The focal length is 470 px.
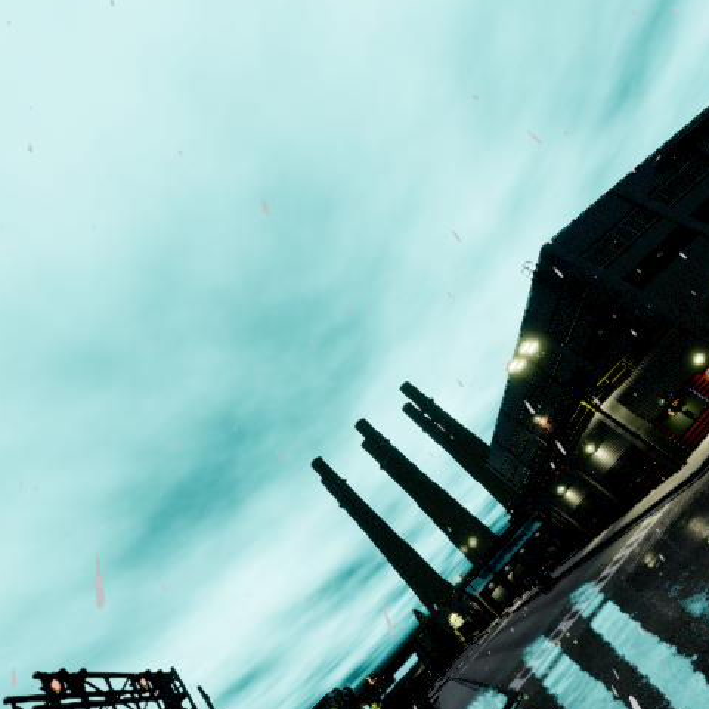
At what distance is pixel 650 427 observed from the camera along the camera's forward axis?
81.0 feet

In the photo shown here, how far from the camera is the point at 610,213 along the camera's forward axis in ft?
113

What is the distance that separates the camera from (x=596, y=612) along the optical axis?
1547 cm

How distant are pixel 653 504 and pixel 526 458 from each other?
34718 millimetres

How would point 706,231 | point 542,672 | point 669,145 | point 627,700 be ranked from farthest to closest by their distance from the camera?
point 669,145 > point 706,231 > point 542,672 > point 627,700

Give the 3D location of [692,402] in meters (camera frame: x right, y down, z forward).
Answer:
(18.93, 2.79, 25.52)

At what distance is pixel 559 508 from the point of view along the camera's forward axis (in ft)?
124

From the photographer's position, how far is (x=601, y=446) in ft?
92.4

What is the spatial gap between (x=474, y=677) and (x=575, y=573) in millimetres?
13463

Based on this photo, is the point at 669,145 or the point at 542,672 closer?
the point at 542,672

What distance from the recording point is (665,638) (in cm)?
830

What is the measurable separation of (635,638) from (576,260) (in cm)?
2720

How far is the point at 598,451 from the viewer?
2868cm

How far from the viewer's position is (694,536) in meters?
12.0

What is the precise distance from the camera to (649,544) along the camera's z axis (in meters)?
16.7

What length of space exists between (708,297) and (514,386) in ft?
67.2

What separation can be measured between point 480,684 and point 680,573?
23.1 metres

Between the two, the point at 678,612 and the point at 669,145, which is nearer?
the point at 678,612

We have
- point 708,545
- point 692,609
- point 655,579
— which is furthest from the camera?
point 655,579

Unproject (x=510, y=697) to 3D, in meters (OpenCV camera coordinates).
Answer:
(5.43, 11.94, 15.32)

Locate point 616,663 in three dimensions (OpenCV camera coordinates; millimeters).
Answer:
(5707, 6738, 9553)

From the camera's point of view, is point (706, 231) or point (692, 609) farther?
point (706, 231)

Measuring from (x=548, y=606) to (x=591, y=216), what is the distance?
90.3ft
